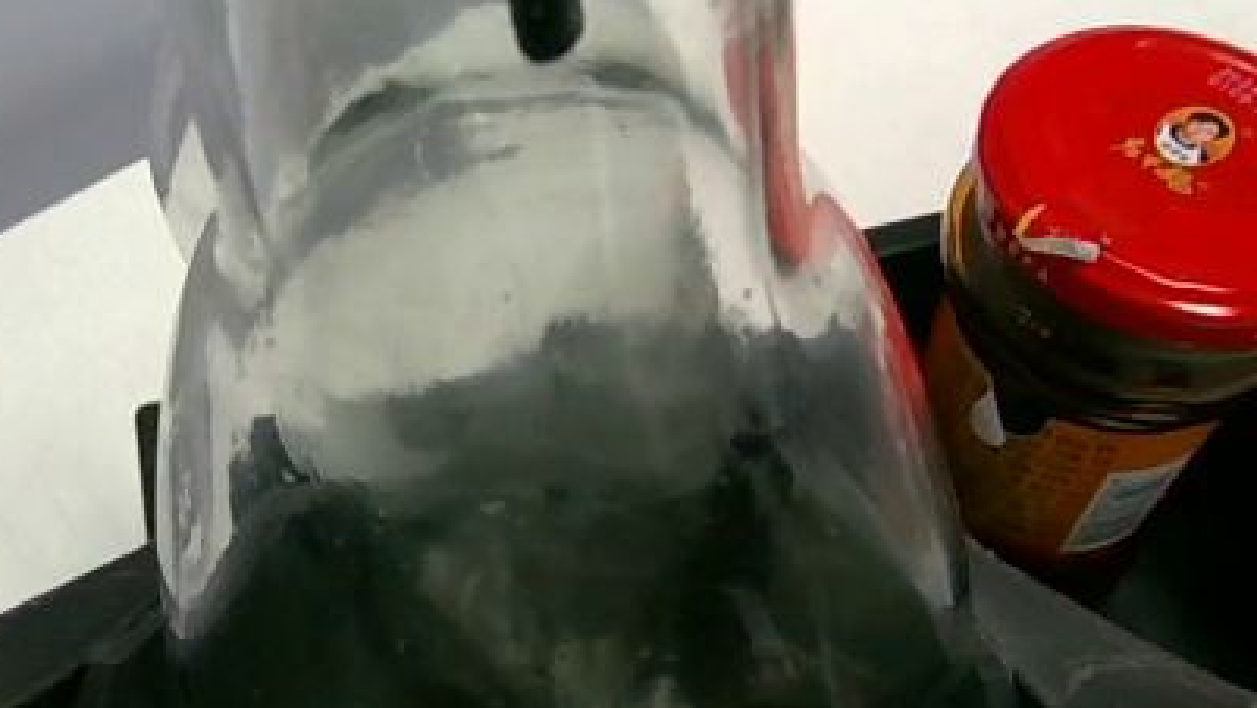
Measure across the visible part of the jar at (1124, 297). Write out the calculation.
Real size ≈ 6.0 cm
Edges: (967, 168), (1245, 396)
Apparent size = sqrt((1245 - 967)^2 + (396 - 168)^2) = 360 px
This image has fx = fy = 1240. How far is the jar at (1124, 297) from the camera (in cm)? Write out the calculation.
Distance from the camera = focal length * real size / apparent size = 1240 * 6.0 / 360 = 20.7 cm
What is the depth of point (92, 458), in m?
0.324
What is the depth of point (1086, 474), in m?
0.230
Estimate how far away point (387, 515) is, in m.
0.078
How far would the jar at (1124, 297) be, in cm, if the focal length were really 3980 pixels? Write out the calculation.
Distance from the camera = focal length * real size / apparent size = 3980 * 6.0 / 360 = 66.3 cm
